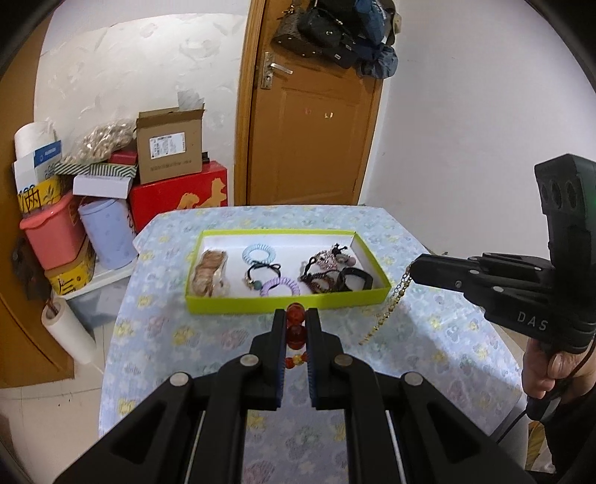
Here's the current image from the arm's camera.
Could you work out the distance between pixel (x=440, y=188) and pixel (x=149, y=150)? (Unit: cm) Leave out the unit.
141.5

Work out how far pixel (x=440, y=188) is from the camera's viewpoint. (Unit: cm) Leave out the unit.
108.2

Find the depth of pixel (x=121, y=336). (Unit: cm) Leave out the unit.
21.6

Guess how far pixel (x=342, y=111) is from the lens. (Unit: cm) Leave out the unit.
108.9

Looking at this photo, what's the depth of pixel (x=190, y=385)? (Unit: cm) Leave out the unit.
6.4

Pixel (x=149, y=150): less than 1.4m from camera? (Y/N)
Y

